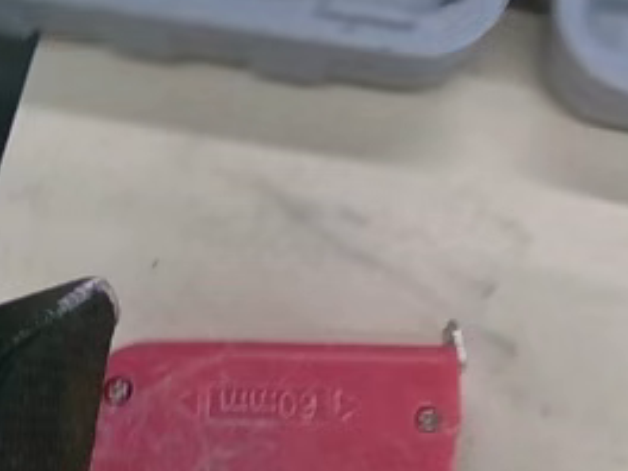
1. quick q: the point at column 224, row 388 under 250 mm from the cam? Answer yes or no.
yes
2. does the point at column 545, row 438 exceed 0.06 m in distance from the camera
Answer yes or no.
yes
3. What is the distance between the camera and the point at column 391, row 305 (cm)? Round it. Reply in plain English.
In camera coordinates, the point at column 391, row 305 has a depth of 16 cm.
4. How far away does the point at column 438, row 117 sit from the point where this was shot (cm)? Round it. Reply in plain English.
The range from the camera to the point at column 438, row 117 is 17 cm.
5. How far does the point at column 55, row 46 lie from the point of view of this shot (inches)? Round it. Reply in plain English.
Looking through the camera, the point at column 55, row 46 is about 7 in away.
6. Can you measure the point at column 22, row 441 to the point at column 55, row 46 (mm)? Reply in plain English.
The real-world distance between the point at column 22, row 441 and the point at column 55, row 46 is approximately 105 mm.
